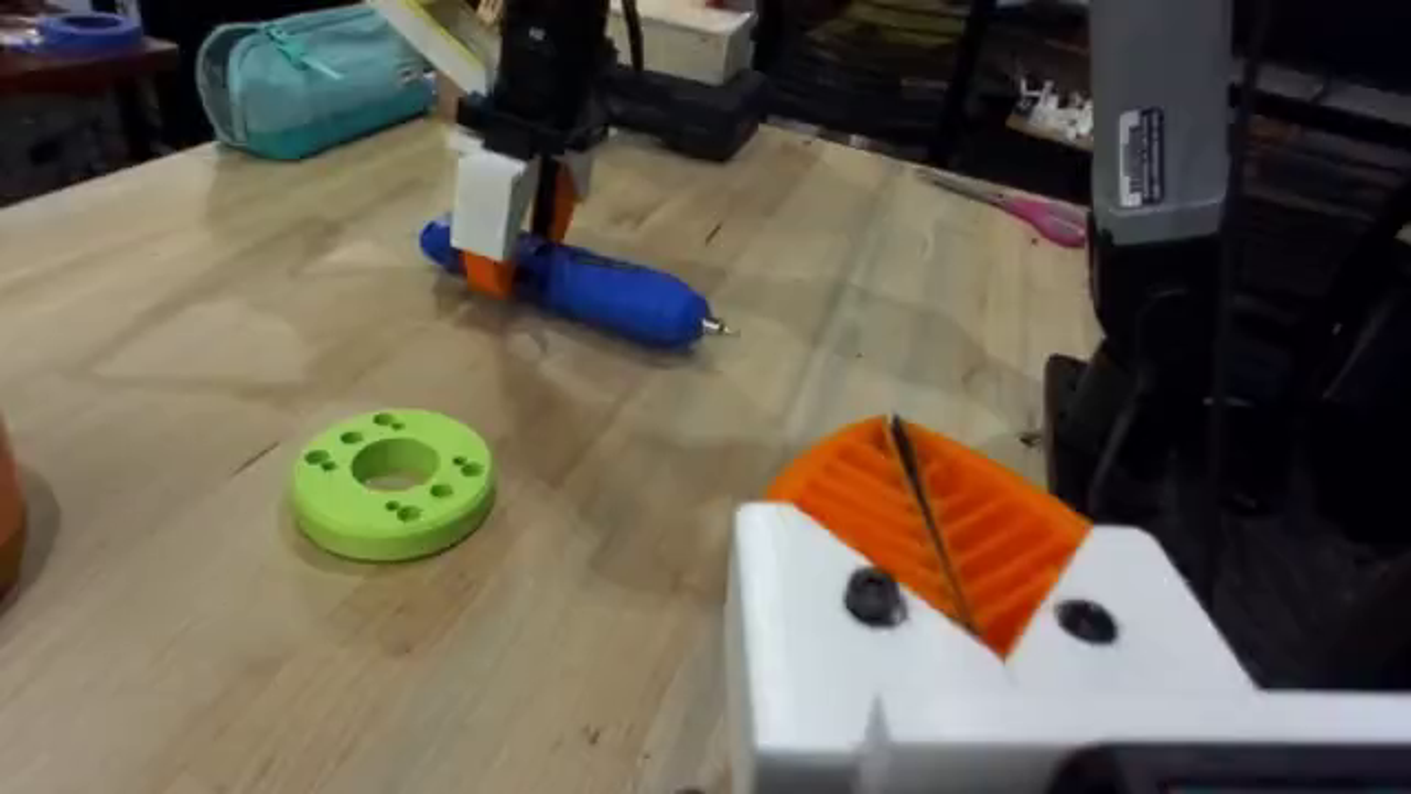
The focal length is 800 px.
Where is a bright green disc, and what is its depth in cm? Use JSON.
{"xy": [393, 470], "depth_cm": 38.2}
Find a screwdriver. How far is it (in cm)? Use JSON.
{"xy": [609, 294], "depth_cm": 50.3}
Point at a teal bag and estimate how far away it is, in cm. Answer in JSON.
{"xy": [311, 78], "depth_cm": 65.5}
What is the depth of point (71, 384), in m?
0.406
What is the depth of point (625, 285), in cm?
50.4
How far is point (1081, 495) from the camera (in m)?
0.436
